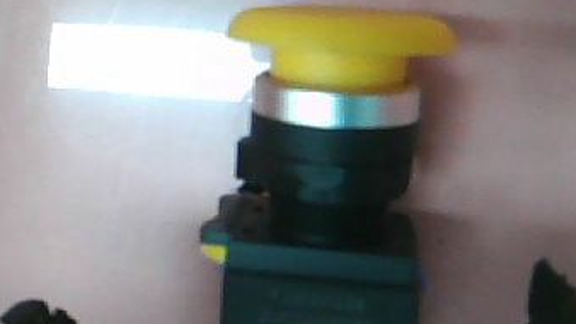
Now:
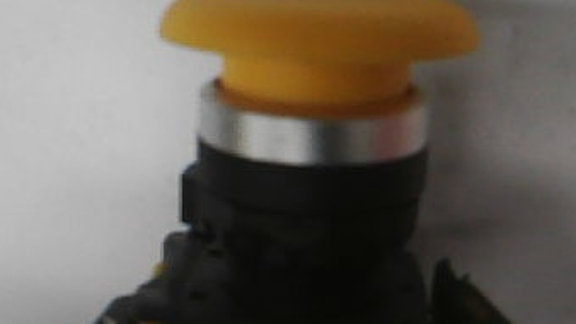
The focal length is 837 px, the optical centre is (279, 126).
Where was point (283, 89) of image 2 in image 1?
moved
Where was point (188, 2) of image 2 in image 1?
moved
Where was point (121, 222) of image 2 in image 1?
out of view
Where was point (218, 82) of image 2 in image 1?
moved
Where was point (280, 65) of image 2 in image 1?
moved
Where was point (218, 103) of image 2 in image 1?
moved
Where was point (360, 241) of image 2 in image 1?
moved
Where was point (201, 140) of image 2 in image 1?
moved
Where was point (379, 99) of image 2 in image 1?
moved
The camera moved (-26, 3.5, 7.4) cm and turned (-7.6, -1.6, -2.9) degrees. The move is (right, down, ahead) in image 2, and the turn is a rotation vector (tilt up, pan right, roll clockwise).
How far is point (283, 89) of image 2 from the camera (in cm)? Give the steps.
Match in image 1: it moved, so can't triangulate
Estimated depth ≈ 9.3 cm
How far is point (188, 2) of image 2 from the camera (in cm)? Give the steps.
Match in image 1: it moved, so can't triangulate
Estimated depth ≈ 9.6 cm
